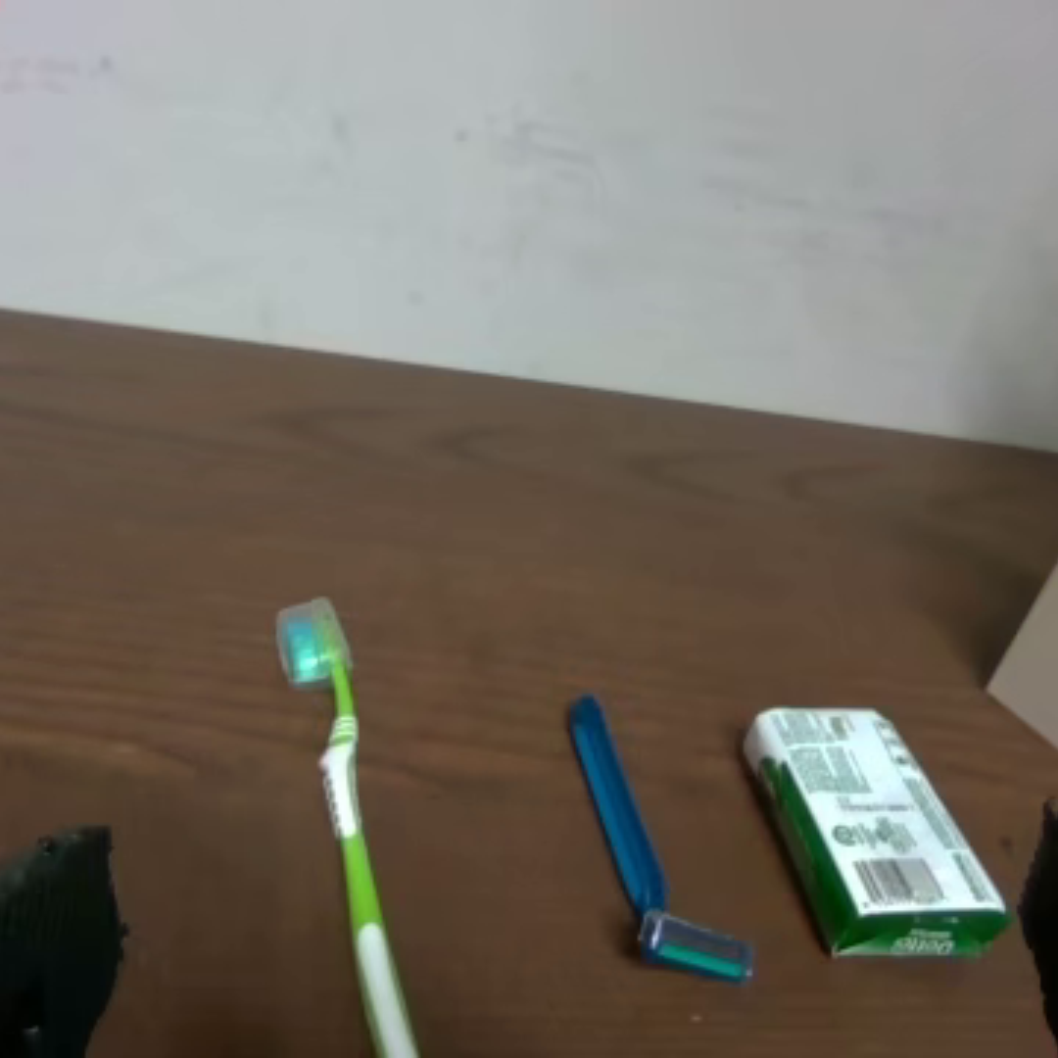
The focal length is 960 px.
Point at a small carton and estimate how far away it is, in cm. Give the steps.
Location: (894, 883)
Opposite edges: (808, 710), (929, 952)
Span in pixels = sqrt((929 - 808)**2 + (952 - 710)**2) = 271 px
Physical span ~ 8.6 cm
Depth = focal length * physical span / span in pixels = 960 * 8.6 / 271 = 30.5 cm
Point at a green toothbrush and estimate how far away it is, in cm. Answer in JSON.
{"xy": [315, 650], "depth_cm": 34.6}
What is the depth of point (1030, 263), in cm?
61.6
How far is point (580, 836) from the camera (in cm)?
31.3
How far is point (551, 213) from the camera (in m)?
0.56
